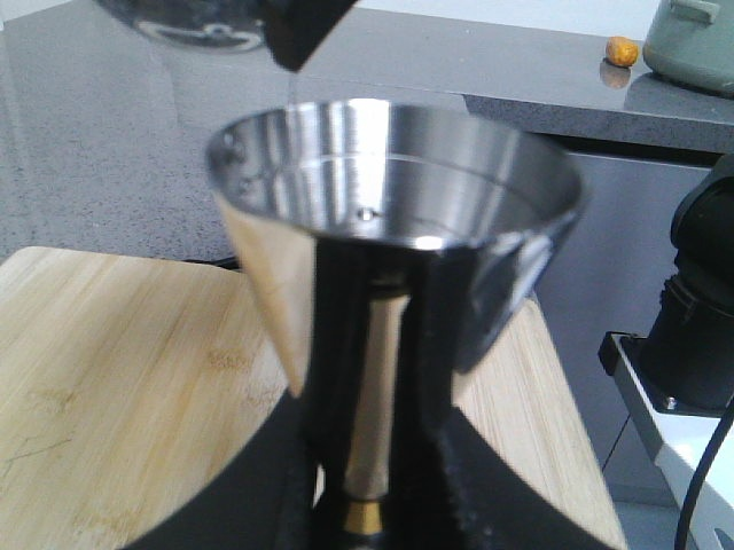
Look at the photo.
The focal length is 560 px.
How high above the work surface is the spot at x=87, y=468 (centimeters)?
2.0 cm
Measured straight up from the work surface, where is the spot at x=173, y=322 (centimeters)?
2.0 cm
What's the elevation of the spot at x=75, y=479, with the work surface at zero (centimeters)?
1.9 cm
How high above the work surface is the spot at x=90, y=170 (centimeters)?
0.0 cm
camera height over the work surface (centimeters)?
19.5 cm
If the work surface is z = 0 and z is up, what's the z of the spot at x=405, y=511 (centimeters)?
11.4 cm
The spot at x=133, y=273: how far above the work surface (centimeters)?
2.0 cm
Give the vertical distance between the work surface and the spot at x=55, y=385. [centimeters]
2.0 cm
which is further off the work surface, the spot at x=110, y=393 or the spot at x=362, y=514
the spot at x=362, y=514
